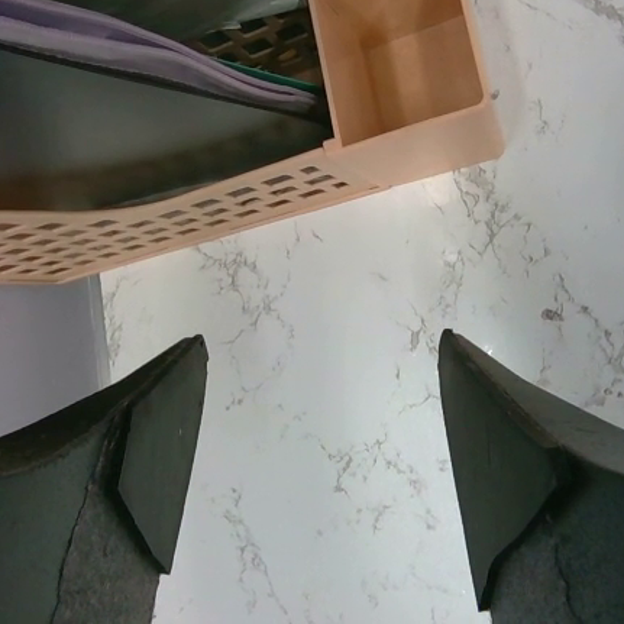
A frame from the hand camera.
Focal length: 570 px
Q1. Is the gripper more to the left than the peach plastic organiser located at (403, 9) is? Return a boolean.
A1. True

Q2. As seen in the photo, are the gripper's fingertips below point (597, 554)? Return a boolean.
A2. False.

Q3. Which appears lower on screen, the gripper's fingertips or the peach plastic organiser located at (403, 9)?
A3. The gripper's fingertips are lower in the photo.

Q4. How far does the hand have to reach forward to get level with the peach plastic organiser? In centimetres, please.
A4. 20.9 cm in the pointing direction.

